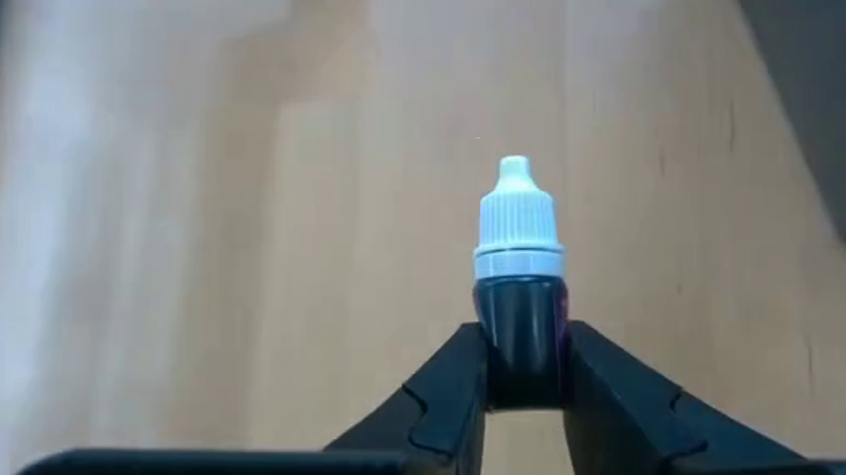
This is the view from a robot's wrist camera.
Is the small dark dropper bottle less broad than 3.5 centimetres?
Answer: Yes
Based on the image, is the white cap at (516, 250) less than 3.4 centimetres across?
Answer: Yes
